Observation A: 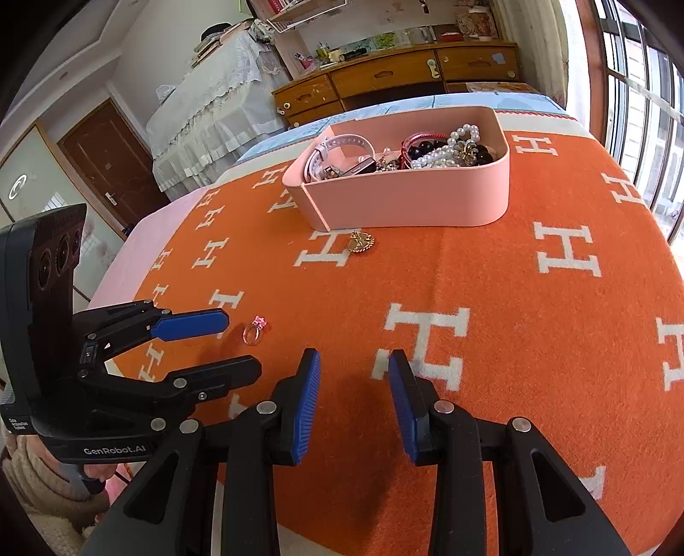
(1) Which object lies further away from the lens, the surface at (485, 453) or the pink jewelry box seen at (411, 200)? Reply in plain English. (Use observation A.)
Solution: As for the surface at (485, 453) and the pink jewelry box seen at (411, 200), the farther away is the pink jewelry box seen at (411, 200).
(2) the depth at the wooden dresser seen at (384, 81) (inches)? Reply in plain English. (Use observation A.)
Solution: The camera's distance to the wooden dresser seen at (384, 81) comes out to 33.8 in.
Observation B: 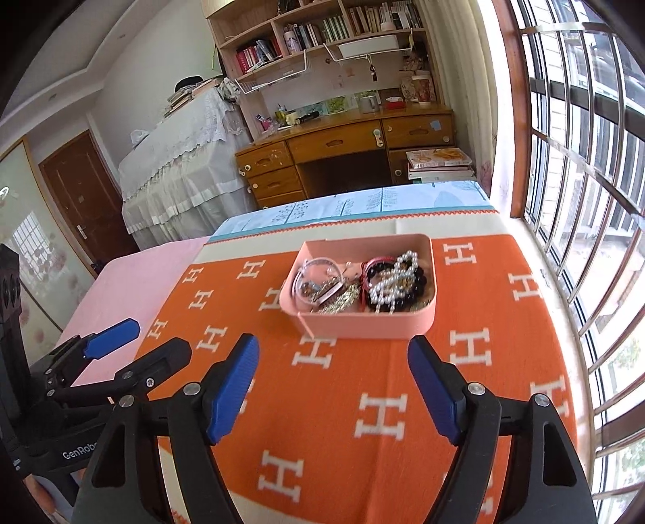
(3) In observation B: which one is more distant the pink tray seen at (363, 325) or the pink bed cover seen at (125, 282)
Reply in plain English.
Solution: Of the pink tray seen at (363, 325) and the pink bed cover seen at (125, 282), the one with the larger depth is the pink bed cover.
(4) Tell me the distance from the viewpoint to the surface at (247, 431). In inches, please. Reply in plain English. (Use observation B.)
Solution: The surface at (247, 431) appears at a camera distance of 8.6 in.
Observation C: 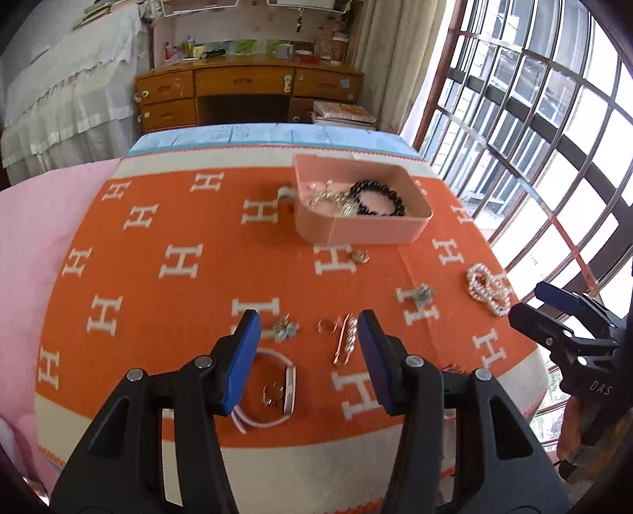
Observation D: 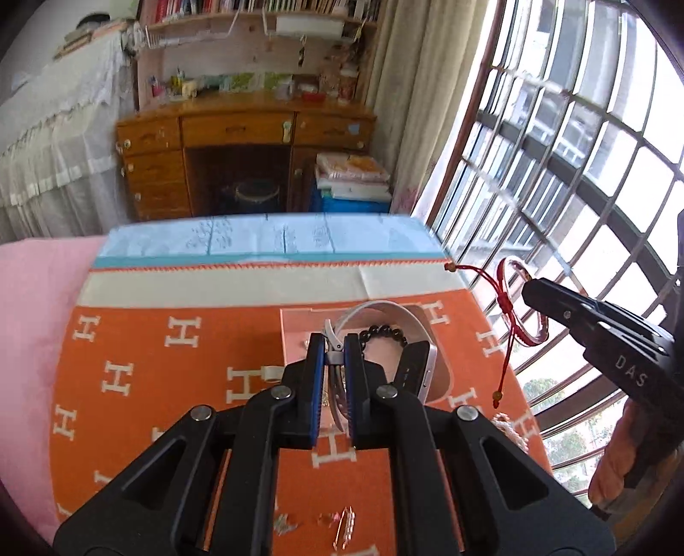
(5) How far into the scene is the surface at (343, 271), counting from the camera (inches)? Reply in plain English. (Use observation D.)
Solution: Measured from the camera, the surface at (343, 271) is 15.7 in away.
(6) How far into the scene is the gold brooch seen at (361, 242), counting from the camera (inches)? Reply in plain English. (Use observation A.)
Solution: The distance from the camera to the gold brooch seen at (361, 242) is 7.1 in.
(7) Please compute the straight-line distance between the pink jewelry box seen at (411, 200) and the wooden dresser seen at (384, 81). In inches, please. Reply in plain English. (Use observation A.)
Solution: The estimated distance from the wooden dresser seen at (384, 81) to the pink jewelry box seen at (411, 200) is 43.8 in.
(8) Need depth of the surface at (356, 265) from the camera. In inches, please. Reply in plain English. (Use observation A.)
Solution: The camera sees the surface at (356, 265) at a depth of 6.9 in.
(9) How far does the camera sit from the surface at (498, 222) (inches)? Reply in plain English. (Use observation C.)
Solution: The surface at (498, 222) appears at a camera distance of 60.9 in.
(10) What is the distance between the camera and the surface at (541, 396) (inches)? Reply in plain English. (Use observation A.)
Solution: The estimated depth of the surface at (541, 396) from the camera is 3.5 in.
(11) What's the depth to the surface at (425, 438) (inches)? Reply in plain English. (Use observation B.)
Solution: The camera is separated from the surface at (425, 438) by 6.8 in.
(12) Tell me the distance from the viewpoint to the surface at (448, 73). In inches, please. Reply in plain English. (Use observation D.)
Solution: The surface at (448, 73) sits 20.4 in from the camera.
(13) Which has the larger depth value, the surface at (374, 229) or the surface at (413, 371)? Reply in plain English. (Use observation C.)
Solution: Out of the surface at (374, 229) and the surface at (413, 371), the one further from the camera is the surface at (374, 229).
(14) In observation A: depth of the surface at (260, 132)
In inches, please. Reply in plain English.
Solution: Measured from the camera, the surface at (260, 132) is 46.0 in away.
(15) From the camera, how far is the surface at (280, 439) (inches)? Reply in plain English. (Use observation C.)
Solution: The distance from the camera to the surface at (280, 439) is 5.8 in.
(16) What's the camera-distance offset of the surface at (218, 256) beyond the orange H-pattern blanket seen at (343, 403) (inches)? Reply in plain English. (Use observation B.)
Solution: The depth of the surface at (218, 256) minus the depth of the orange H-pattern blanket seen at (343, 403) comes out to 11.3 in.
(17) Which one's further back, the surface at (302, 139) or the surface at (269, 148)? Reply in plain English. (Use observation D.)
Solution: Of the surface at (302, 139) and the surface at (269, 148), the one sitting further away is the surface at (269, 148).
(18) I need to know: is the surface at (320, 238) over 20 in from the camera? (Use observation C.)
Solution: no
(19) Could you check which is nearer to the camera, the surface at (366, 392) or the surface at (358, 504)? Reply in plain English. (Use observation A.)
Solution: Looking at the surface at (366, 392) and the surface at (358, 504), the camera sits closer to the surface at (358, 504).
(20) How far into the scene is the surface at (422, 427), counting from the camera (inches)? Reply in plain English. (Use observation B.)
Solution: The camera is separated from the surface at (422, 427) by 7.1 in.
